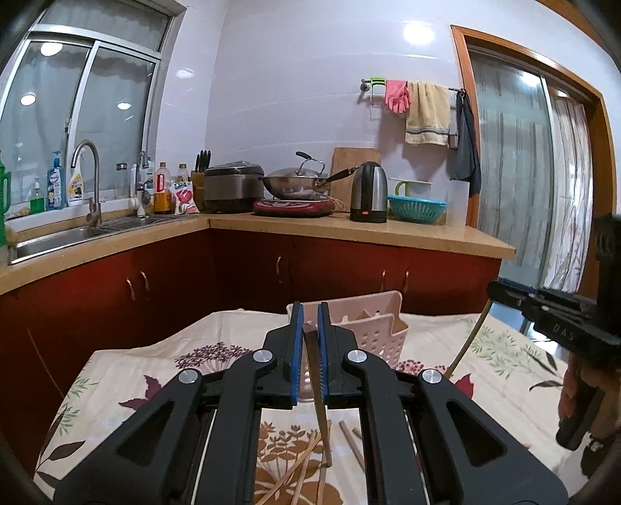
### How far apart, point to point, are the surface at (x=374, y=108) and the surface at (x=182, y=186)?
109.4 cm.

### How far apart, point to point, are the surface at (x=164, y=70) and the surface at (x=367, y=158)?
140.0 cm.

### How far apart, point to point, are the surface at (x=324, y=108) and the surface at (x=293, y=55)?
47.9 cm.

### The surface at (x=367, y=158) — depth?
116.0 cm.

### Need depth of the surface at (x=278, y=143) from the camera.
132.1 cm.

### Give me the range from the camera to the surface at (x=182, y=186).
105.8 cm.

